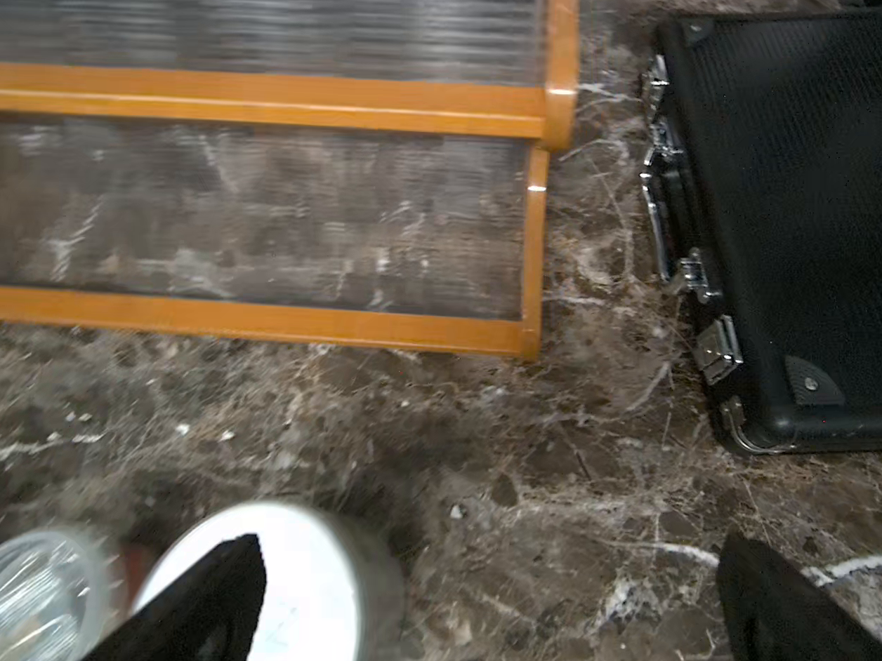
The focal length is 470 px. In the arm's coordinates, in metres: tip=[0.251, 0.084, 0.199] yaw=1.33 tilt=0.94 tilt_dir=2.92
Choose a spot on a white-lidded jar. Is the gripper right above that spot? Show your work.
White-lidded jar: at (328, 629)
Where the gripper would land: (492, 553)
Offset right in the picture ≈ -0.057 m
Offset up in the picture ≈ -0.022 m
Picture right, in the arm's axes = (cos(yaw), sin(yaw)) = (cos(1.33), sin(1.33)) = (0.238, 0.971)
Picture up, in the arm's axes = (-sin(yaw), cos(yaw)) = (-0.971, 0.238)
Move = offset right × picture right + offset up × picture up = -0.057 × (0.238, 0.971) + (-0.022) × (-0.971, 0.238) = (0.008, -0.061) m
New position = tip + move = (0.251, 0.084) + (0.008, -0.061) = (0.259, 0.023) m
Length of the move = √(0.008² + (-0.061)²) = 0.062 m
Lined up (within 0.02 m)? 0.062 ≥ 0.02, so no
